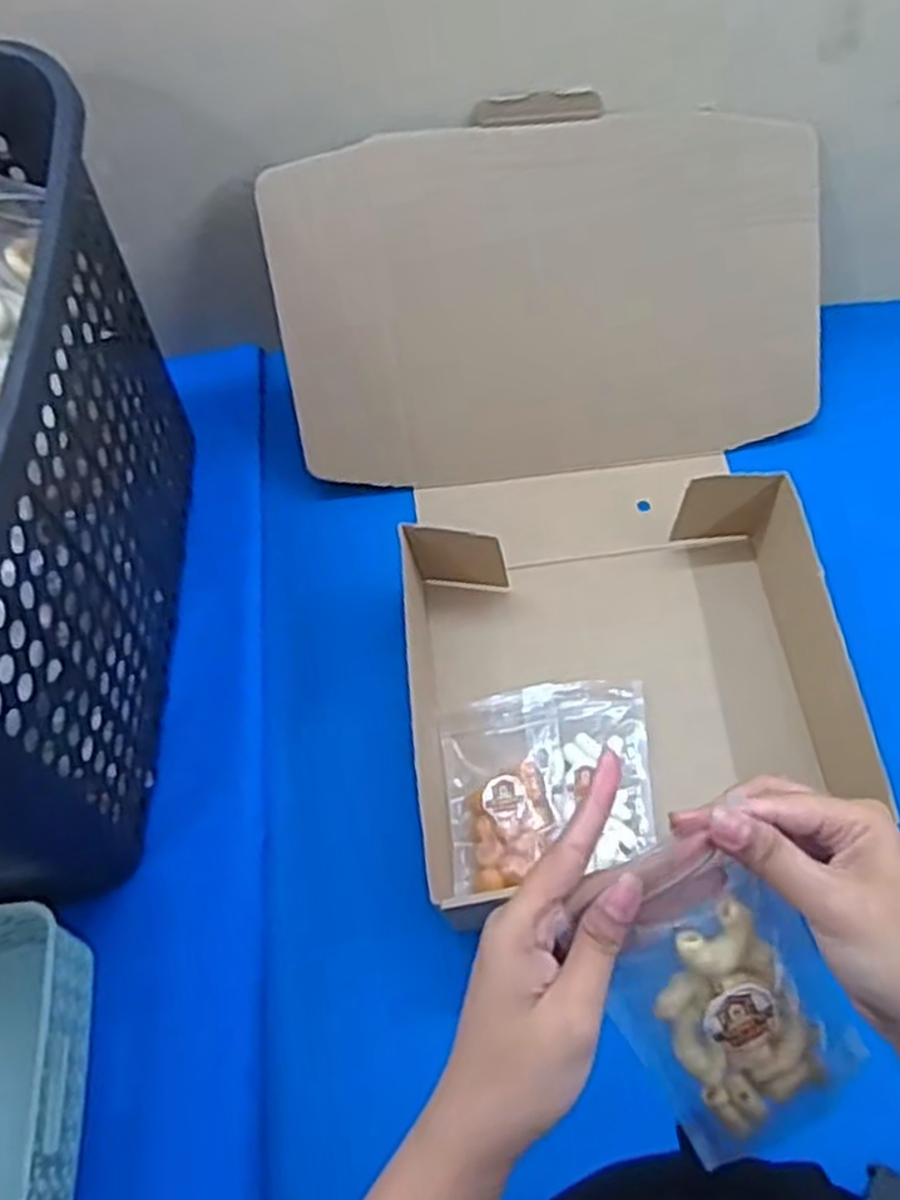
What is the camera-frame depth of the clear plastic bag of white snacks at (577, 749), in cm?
73.4
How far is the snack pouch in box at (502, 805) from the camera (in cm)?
72.1
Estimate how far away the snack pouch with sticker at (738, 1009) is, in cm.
41.2
